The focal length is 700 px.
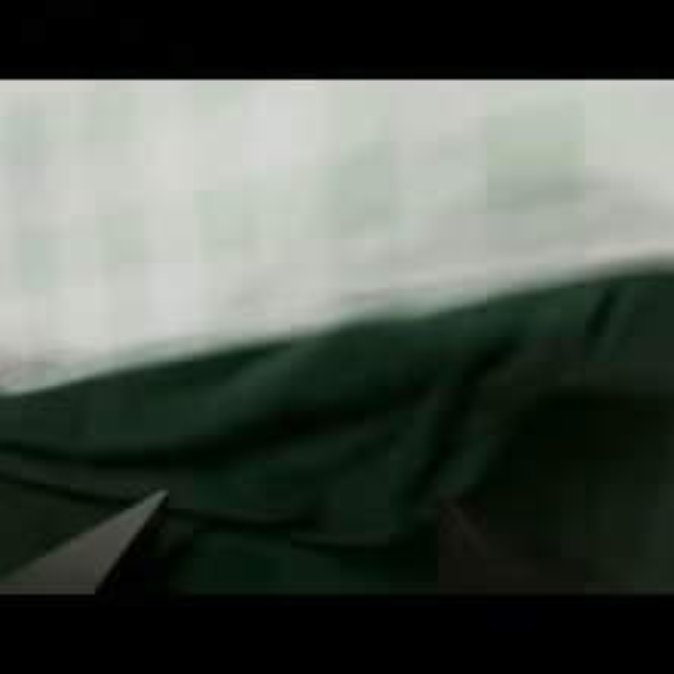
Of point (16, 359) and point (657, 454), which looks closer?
point (657, 454)

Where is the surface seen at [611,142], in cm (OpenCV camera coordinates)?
(10.8, -7.6, 29.0)

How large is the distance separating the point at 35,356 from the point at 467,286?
311 millimetres

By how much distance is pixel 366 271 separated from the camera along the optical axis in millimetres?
344

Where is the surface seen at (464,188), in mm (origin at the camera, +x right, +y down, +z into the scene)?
(56, -65, 317)

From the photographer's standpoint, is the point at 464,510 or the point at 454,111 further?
the point at 454,111

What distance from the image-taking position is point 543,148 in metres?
0.30

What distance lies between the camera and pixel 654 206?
284 mm

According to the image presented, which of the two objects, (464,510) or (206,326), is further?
(206,326)

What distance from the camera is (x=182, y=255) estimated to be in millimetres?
403

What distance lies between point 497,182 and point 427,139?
0.04 meters

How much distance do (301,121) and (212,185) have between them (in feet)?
0.21

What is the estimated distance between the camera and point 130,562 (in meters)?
0.15

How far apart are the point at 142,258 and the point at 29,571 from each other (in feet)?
1.00

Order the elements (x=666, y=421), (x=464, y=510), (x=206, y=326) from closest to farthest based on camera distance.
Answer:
(x=464, y=510) → (x=666, y=421) → (x=206, y=326)

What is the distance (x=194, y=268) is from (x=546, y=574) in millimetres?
299

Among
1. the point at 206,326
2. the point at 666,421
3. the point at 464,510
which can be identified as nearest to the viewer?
the point at 464,510

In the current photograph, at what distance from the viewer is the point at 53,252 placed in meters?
0.45

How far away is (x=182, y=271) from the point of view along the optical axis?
0.40m

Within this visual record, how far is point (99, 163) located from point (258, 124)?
0.12m

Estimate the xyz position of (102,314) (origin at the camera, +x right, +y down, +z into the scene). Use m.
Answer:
(-0.149, -0.015, 0.440)

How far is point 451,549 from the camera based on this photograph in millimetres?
177

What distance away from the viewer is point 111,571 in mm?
143
